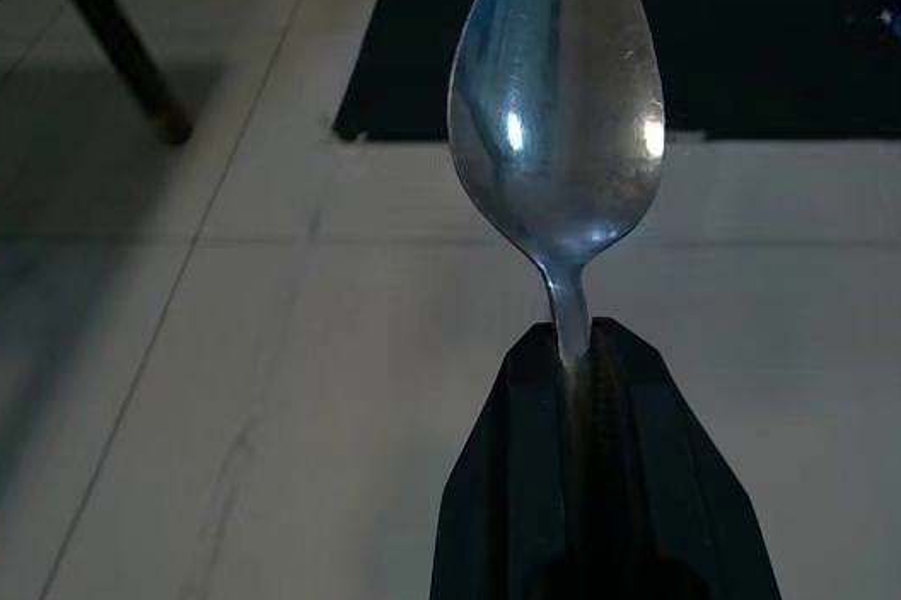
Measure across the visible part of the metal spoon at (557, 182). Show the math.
Actual span ≈ 3.6 cm
Opposite edges: (463, 182), (657, 182)
Span in pixels = 657 − 463 = 194 px
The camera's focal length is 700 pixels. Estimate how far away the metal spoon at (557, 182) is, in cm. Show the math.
Distance = focal length × actual span ÷ span in pixels = 700 × 3.6 ÷ 194 = 13.0 cm
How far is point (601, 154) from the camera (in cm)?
12.1
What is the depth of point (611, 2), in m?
0.127
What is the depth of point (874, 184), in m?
1.013
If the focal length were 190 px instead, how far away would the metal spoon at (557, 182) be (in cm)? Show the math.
Distance = focal length × actual span ÷ span in pixels = 190 × 3.6 ÷ 194 = 3.5 cm
